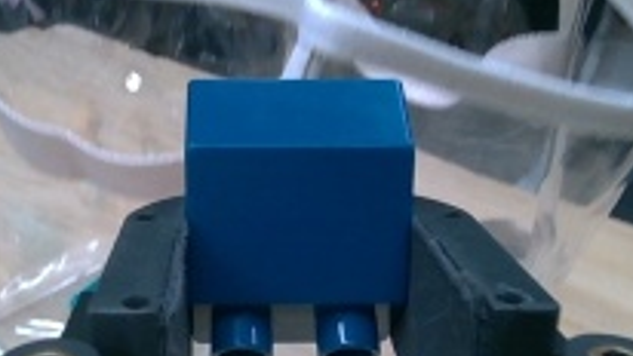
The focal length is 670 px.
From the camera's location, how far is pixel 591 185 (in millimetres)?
203

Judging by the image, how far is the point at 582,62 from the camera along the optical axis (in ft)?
0.959

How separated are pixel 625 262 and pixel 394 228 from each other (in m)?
0.421

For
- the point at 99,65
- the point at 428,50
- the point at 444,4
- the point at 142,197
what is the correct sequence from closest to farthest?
1. the point at 428,50
2. the point at 142,197
3. the point at 99,65
4. the point at 444,4

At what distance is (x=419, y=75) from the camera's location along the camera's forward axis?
16.1 centimetres

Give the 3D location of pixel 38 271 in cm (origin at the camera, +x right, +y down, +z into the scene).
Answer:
(-14.9, 5.0, 34.2)

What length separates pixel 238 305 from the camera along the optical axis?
0.097 meters

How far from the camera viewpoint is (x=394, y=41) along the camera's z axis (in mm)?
157

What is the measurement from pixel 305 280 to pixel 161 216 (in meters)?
0.023

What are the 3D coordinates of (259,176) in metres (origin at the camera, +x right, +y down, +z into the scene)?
(-0.008, 0.000, 0.093)

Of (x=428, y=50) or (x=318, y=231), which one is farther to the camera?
(x=428, y=50)

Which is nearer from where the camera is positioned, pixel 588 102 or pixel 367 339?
pixel 367 339

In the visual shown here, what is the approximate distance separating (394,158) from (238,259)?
0.026m

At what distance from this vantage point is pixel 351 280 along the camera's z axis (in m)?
0.097

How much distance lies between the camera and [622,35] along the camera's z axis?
0.834 feet

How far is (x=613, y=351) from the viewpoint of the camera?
0.240 ft

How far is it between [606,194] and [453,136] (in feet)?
0.169

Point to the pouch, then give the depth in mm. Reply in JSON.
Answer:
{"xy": [96, 65], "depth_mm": 233}

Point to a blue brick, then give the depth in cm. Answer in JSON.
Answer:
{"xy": [296, 191], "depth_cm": 9.4}
